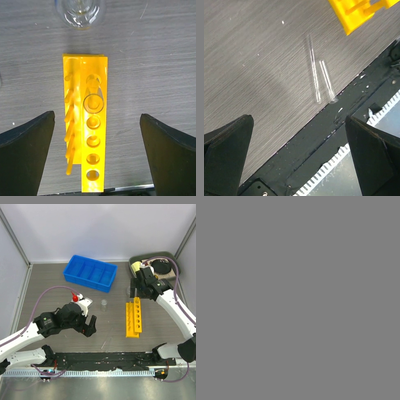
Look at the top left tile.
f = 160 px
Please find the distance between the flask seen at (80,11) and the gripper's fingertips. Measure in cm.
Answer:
17.0 centimetres
